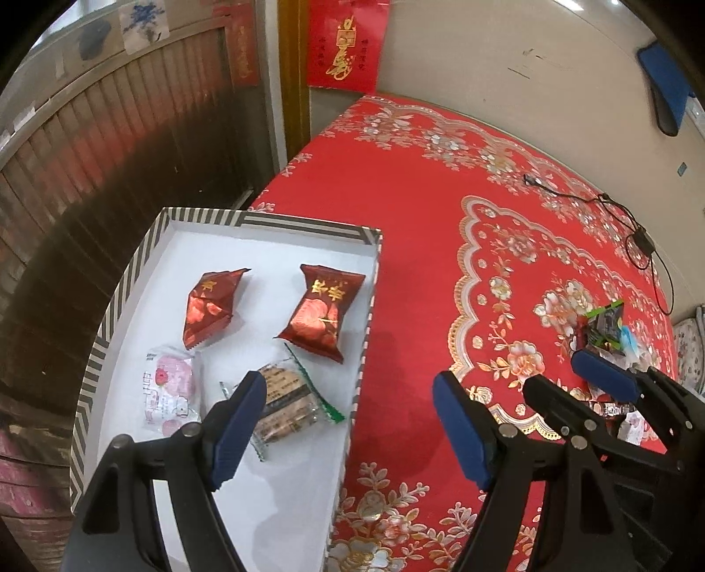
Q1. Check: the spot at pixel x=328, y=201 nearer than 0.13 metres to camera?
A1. no

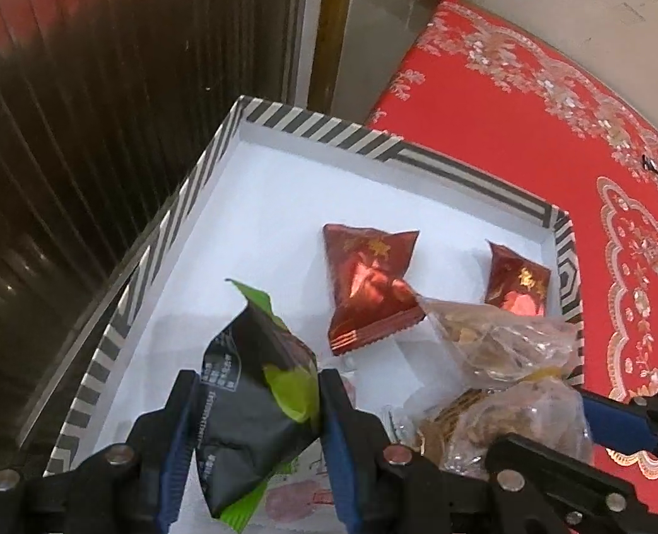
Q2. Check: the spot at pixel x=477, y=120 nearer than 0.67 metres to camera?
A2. yes

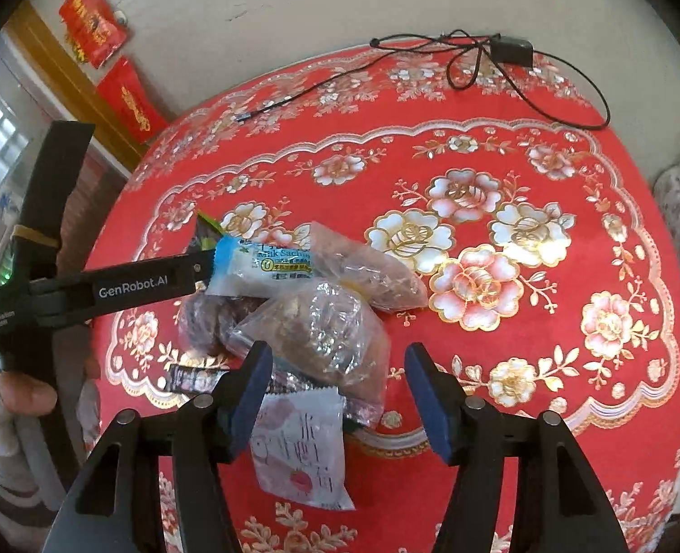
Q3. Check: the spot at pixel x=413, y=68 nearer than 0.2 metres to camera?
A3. no

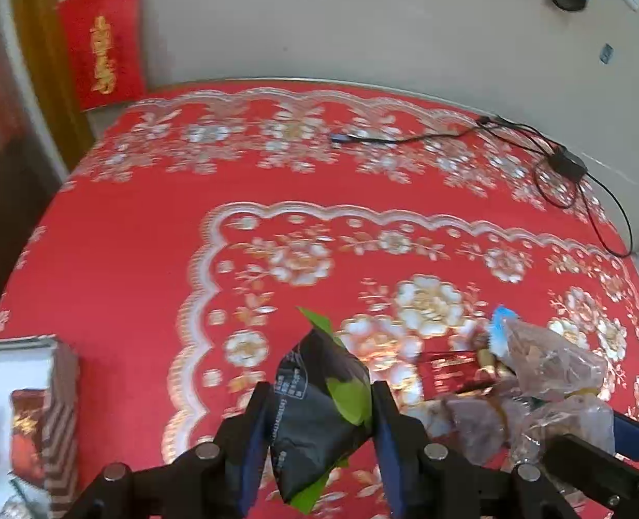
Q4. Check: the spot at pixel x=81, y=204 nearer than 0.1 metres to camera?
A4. no

